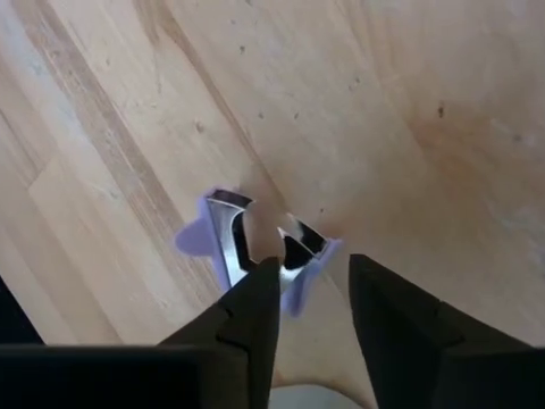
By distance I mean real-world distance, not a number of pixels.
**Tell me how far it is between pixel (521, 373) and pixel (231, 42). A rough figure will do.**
5in

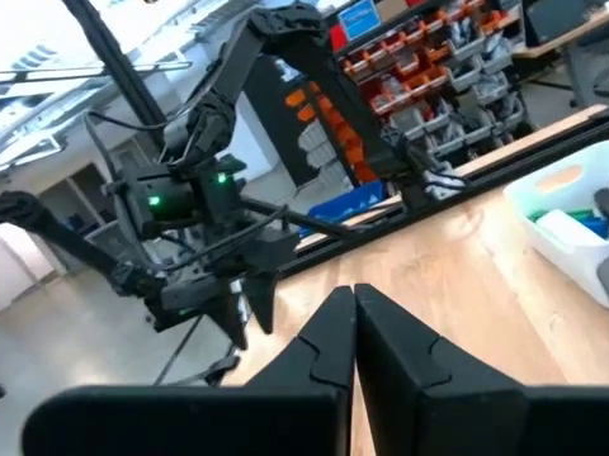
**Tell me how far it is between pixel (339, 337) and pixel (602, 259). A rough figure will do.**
14in

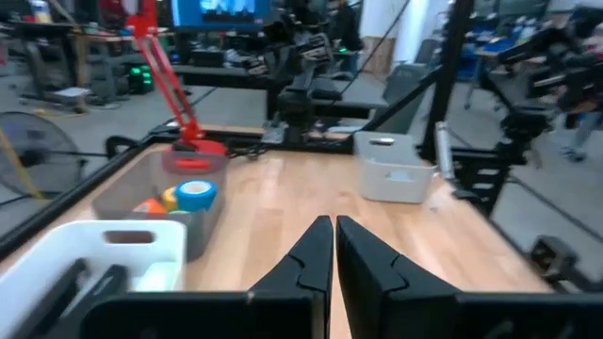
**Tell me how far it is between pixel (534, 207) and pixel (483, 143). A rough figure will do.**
48in

